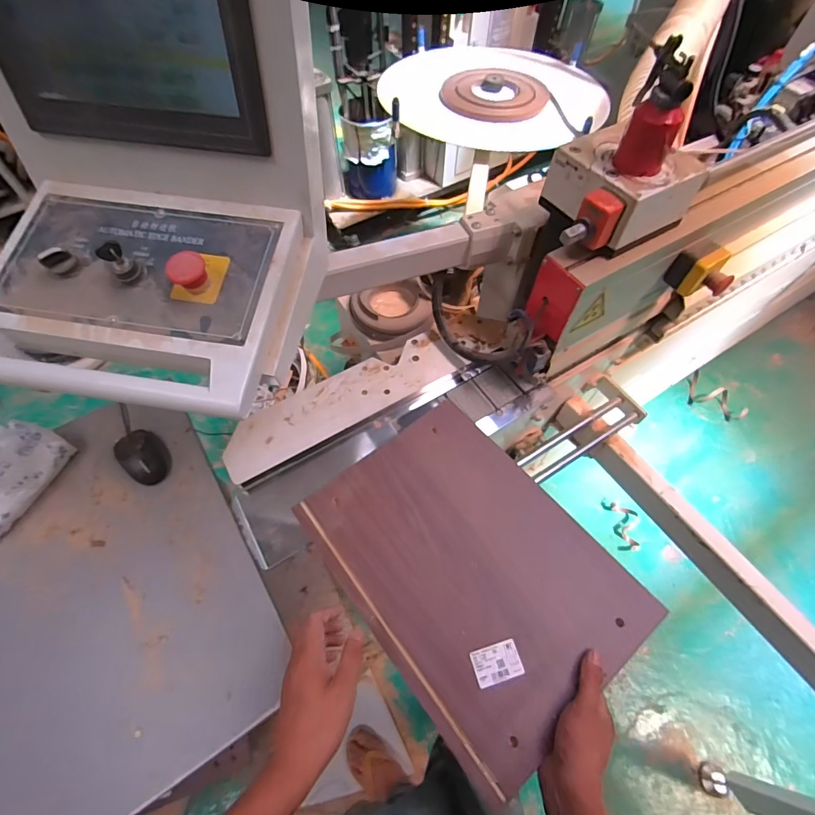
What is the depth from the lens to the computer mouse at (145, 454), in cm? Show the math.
Edge pixels: (125, 434), (162, 481)
Real span parallel to the image plane ≈ 10.1 cm
Span in the image = sqrt((162 - 125)^2 + (481 - 434)^2) = 60 px
Focal length ≈ 420 px
Distance = focal length * real span / span in the image = 420 * 10.1 / 60 = 70.7 cm
